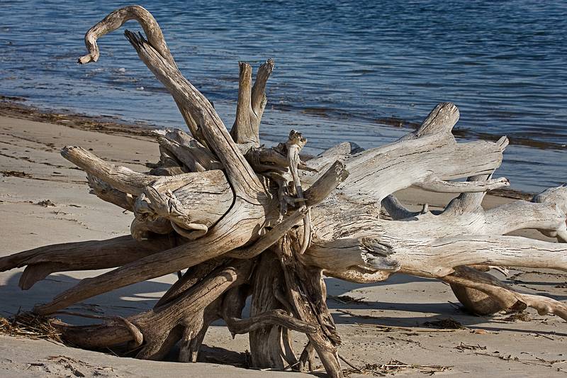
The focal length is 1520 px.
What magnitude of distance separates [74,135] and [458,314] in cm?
1311

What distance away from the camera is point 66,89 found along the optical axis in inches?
1314

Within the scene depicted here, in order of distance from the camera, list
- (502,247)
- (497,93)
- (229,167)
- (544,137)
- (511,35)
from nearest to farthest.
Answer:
(229,167) < (502,247) < (544,137) < (497,93) < (511,35)

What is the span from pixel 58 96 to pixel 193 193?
24467mm

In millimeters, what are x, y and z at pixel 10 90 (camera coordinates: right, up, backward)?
(-5934, 2140, -32937)

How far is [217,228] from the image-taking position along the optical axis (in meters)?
7.66

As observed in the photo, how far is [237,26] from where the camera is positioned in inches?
2143

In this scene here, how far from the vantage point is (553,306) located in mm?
9758

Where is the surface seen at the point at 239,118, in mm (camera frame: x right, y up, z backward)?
(-252, 399, -8625)

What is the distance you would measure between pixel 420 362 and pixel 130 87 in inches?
1007

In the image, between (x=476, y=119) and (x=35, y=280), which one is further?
(x=476, y=119)

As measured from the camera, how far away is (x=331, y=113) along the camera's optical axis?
26937 mm

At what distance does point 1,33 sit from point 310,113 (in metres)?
28.7

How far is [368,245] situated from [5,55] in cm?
3685

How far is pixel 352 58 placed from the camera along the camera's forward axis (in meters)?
38.9

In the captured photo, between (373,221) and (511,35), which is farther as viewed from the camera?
(511,35)

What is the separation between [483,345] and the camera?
9227 millimetres

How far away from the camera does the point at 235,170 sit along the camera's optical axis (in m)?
7.87

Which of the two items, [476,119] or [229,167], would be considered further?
[476,119]

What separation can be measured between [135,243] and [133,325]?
0.97 metres

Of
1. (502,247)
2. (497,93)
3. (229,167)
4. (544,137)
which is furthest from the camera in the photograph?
(497,93)

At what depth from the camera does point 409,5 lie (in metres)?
62.1

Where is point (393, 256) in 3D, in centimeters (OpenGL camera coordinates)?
(62, -38, -853)
